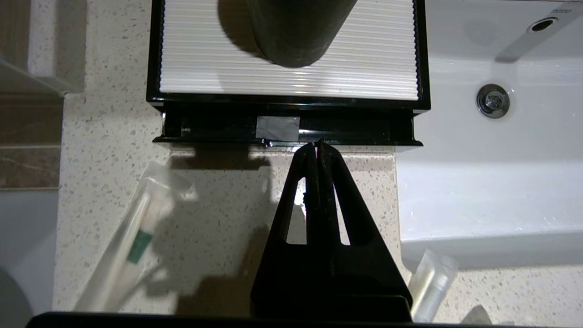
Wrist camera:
[request] Compared with the point at (177,100), is the point at (248,177) farther from the camera? Write 1 for yes and 0 for no.
[reply] 1
[request] how far away is the point at (487,146) from the camera in this shot
Answer in centimeters. Number only.
[reply] 46.5
[request] what is distance of the point at (273,74) to the camera
Answer in centimeters. Number only.
[reply] 22.2
[request] how far away is the point at (252,217) from the camera in this shot
Answer in centimeters. Number only.
[reply] 27.5
[request] What's the distance from my viewpoint to the point at (391,176)? Answer in centimeters. Number only.
[reply] 29.4
[request] Please tell me the depth of the point at (559,278) as seen from the camera. Answer in centimeters. Number only.
[reply] 30.3
[request] What is the direct line distance between the point at (487,146) and the point at (248,177)? Answer in centimeters. Number only.
[reply] 39.8
